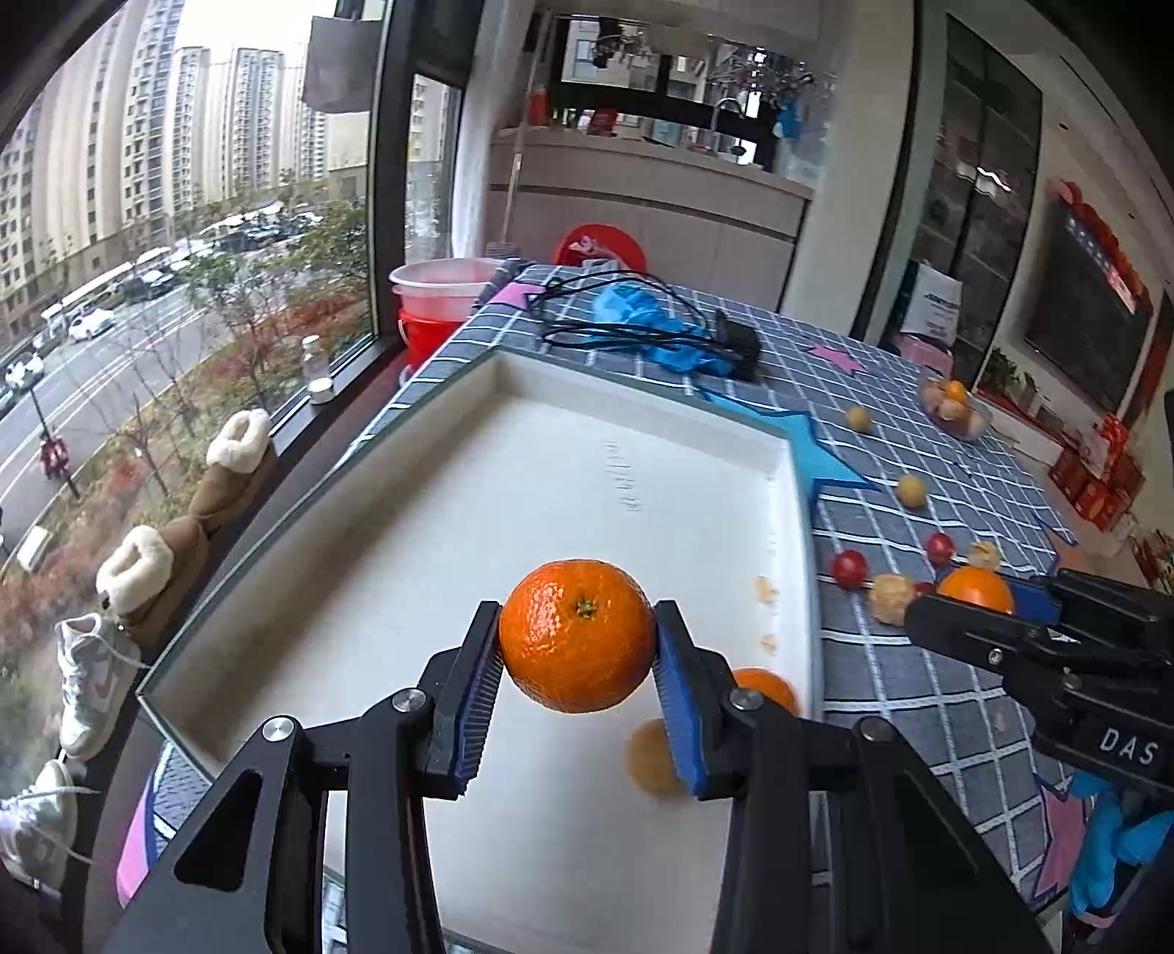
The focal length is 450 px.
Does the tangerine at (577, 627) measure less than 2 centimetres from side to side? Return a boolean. false
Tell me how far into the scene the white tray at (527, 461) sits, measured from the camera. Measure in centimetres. 25.4 centimetres, roughly.
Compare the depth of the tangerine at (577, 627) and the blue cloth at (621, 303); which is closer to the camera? Going with the tangerine.
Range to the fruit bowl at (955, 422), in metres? Roughly 0.408 metres from the viewpoint.
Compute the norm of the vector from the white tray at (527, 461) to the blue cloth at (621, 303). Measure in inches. About 10.4 inches.
